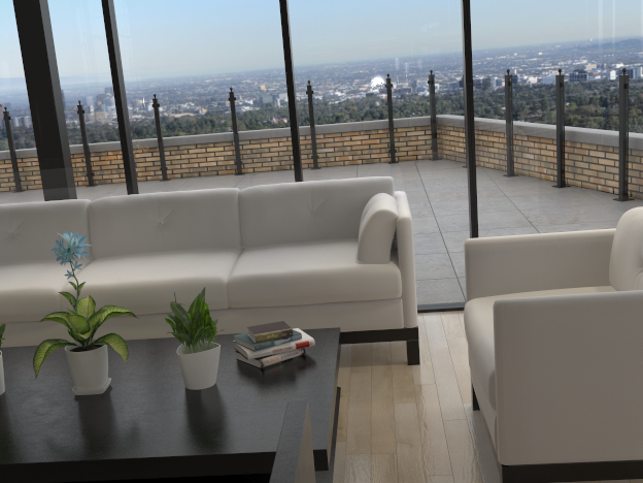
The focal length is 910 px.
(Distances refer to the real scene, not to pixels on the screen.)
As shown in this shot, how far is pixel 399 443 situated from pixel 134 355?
1.19 metres

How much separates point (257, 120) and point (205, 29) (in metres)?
0.57

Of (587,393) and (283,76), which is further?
(283,76)

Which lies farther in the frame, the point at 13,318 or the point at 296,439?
the point at 13,318

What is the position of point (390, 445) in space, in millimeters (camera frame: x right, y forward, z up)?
(274, 3606, -814)

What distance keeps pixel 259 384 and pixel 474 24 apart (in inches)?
103

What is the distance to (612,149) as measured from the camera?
5.16 metres

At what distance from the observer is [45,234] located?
5.04m

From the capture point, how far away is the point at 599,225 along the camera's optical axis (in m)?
5.25

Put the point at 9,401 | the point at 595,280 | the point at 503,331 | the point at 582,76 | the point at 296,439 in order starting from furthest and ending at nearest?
1. the point at 582,76
2. the point at 595,280
3. the point at 9,401
4. the point at 503,331
5. the point at 296,439

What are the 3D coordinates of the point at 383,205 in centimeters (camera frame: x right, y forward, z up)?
(30, 445, 17)

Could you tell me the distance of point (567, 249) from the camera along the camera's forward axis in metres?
3.71

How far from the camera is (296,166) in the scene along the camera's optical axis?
205 inches

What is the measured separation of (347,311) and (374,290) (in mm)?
173

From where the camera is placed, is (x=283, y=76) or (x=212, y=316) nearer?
(x=212, y=316)

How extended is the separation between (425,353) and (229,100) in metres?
1.82

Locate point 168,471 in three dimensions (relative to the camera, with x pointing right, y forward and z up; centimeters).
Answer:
(-49, 284, -73)

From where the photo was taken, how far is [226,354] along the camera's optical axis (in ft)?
12.4

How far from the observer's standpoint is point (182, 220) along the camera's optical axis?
499cm

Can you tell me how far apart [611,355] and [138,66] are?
11.0 feet

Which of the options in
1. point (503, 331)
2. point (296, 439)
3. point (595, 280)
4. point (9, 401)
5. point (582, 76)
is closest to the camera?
point (296, 439)

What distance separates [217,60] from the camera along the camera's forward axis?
517 cm

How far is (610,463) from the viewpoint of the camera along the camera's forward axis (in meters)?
2.91
